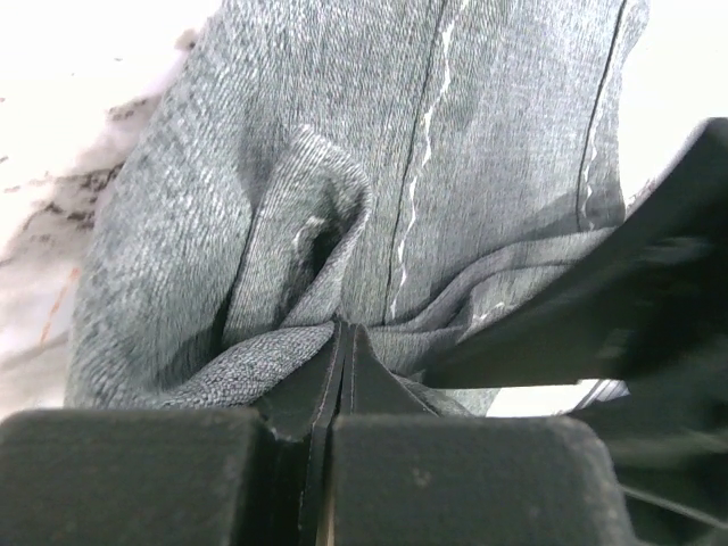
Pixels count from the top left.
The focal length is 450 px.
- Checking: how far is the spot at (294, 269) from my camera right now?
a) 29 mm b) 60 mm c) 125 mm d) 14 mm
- c
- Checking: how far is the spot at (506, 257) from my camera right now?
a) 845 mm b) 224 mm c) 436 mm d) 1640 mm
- b
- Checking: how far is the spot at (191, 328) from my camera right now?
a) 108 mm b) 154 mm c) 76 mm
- a
